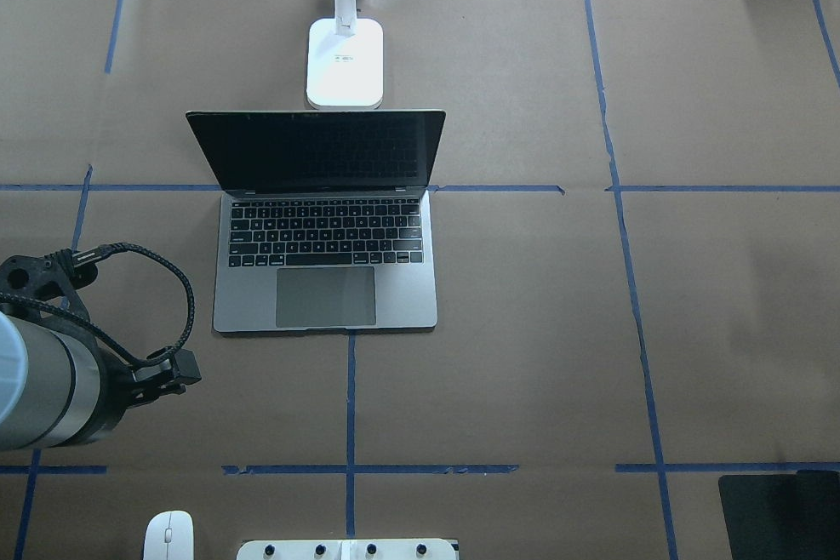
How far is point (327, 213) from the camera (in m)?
0.871
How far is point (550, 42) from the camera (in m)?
0.996
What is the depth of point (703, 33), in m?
1.005
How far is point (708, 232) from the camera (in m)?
0.879
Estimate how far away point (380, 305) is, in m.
0.820
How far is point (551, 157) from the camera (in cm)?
92.2
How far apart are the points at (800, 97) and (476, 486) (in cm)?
81.9
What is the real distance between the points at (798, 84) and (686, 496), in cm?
69.7
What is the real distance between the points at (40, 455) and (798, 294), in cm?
105.2
